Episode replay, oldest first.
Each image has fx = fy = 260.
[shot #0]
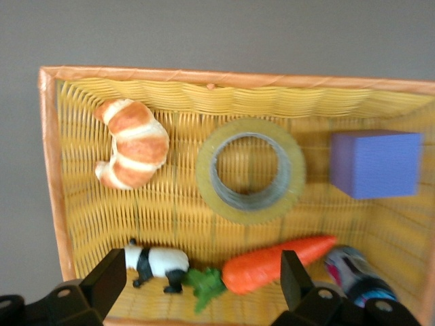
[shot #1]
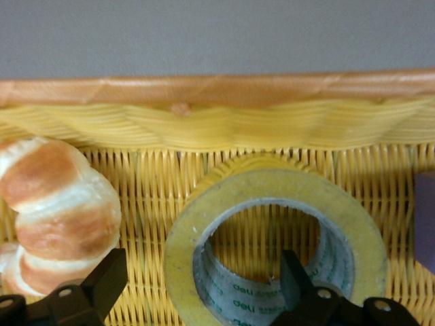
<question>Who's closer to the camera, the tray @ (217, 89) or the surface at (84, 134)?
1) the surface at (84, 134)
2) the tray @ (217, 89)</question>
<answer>2)</answer>
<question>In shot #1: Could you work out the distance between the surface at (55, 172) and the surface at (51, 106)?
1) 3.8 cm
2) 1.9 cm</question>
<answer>1)</answer>
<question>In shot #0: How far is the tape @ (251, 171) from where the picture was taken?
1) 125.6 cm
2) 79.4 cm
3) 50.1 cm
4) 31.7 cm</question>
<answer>4)</answer>
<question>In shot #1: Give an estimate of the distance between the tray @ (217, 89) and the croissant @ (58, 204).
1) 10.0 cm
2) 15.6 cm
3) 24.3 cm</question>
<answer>1)</answer>
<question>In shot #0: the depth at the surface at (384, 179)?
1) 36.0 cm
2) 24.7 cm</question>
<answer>2)</answer>
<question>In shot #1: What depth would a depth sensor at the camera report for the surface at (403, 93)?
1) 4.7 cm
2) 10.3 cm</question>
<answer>2)</answer>
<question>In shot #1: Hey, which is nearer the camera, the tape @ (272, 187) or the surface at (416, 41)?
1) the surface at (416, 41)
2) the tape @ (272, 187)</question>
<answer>2)</answer>
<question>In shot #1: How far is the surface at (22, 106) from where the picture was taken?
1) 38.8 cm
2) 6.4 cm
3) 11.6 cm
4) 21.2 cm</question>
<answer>3)</answer>
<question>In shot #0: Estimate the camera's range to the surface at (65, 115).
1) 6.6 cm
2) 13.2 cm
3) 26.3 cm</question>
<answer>3)</answer>
